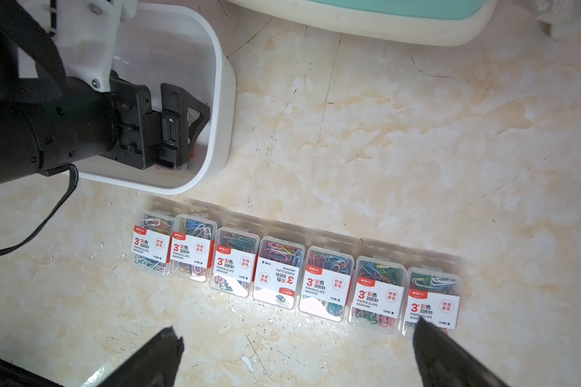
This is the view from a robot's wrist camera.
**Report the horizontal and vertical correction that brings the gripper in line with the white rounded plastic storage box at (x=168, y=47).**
16 cm left, then 11 cm up

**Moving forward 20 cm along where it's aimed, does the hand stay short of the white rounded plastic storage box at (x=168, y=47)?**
Yes

